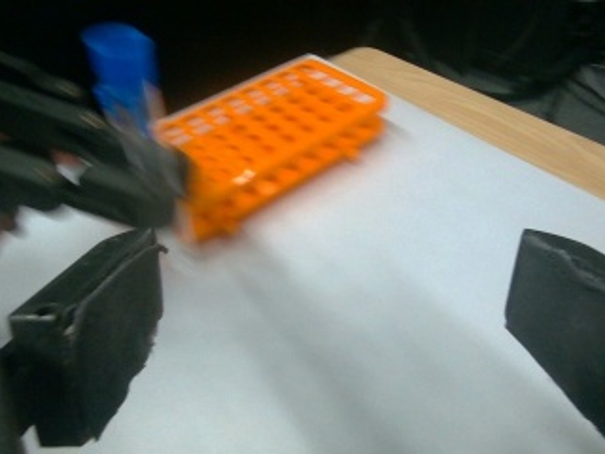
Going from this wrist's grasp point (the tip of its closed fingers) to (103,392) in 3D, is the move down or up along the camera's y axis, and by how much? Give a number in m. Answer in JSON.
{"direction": "down", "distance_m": 0.021}

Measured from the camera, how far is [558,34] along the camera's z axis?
1.34 meters

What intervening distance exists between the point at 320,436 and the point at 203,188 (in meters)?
0.19

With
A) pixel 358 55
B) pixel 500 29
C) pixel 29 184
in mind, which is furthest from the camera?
pixel 500 29

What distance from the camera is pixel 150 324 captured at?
0.271 ft

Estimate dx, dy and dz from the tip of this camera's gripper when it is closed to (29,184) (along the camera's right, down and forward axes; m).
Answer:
(-0.104, -0.022, 0.032)

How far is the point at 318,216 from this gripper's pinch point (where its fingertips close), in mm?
239

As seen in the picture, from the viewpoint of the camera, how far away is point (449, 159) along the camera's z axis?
1.261 ft

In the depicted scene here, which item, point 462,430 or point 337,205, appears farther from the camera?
point 337,205

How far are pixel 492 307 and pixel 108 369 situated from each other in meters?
0.27

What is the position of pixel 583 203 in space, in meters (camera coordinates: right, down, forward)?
(0.225, -0.019, 0.333)

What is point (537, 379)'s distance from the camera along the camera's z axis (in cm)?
24.4

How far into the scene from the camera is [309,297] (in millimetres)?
298

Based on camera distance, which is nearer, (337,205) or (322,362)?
(322,362)

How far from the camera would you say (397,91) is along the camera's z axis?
1.667ft

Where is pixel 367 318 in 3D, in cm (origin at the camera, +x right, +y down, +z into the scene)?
(4.4, 6.3, 28.2)

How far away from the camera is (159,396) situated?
259mm

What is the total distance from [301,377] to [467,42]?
1471 mm

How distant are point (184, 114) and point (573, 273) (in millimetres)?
377

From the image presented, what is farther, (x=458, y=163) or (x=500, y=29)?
(x=500, y=29)

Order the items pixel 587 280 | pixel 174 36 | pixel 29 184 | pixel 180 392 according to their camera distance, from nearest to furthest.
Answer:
pixel 587 280, pixel 29 184, pixel 180 392, pixel 174 36

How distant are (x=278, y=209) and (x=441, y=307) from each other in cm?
15.8

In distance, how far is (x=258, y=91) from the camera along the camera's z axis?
413 millimetres

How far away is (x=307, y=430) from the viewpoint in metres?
0.24

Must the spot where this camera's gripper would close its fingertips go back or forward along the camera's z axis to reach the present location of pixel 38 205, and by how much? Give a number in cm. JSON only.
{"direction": "forward", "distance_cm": 3.8}

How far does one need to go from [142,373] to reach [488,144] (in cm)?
35.4

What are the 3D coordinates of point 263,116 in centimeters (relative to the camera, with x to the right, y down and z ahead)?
(-3.6, -10.2, 37.8)
